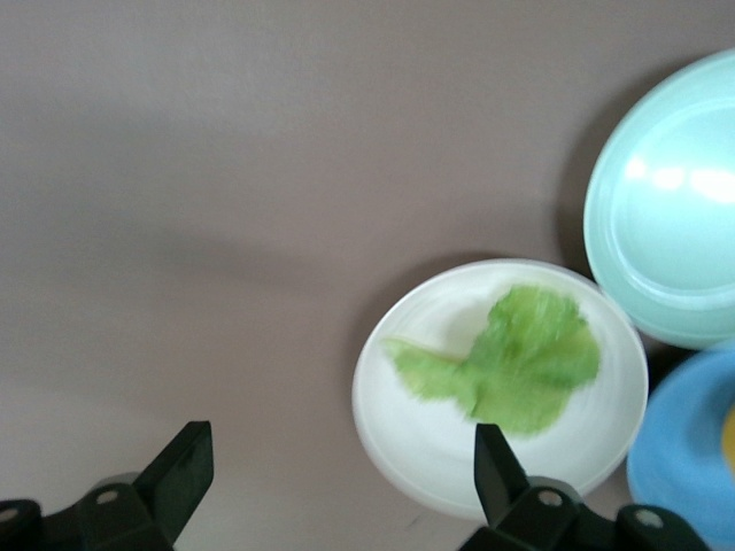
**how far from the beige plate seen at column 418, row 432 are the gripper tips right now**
around 0.237 m

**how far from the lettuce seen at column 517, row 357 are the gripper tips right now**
around 0.226 m

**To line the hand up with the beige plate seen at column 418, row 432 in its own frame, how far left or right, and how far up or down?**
right: 0.051 m, down: 0.088 m

